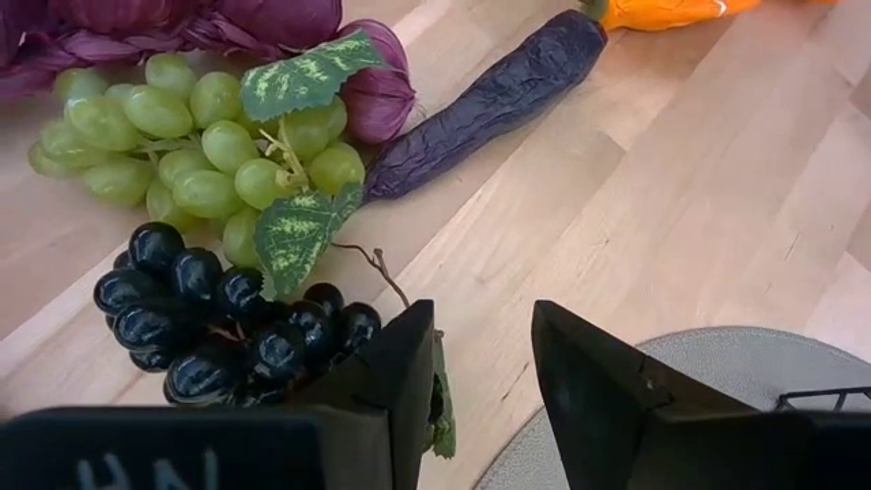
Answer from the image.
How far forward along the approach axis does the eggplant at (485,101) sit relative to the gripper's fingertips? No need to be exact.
146 millimeters
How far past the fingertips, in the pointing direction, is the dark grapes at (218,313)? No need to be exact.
53 millimeters
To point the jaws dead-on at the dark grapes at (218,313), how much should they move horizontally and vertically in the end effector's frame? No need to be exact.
95 millimeters left, 25 millimeters down
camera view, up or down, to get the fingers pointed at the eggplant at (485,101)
up
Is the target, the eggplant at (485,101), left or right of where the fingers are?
right
